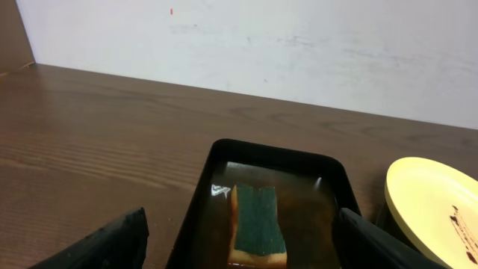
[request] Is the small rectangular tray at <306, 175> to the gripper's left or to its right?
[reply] right
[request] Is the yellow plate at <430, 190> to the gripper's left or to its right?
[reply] right
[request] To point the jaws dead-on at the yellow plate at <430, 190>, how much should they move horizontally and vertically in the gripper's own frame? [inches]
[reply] right by 10.6 / down by 5.8
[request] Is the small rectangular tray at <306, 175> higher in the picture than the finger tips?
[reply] yes
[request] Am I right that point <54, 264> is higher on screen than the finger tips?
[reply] no
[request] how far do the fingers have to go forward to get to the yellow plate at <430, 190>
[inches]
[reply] 7.9
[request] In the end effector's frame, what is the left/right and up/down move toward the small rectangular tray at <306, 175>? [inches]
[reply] right by 3.9 / down by 5.6
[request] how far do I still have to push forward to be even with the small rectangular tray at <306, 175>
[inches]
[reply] 9.1
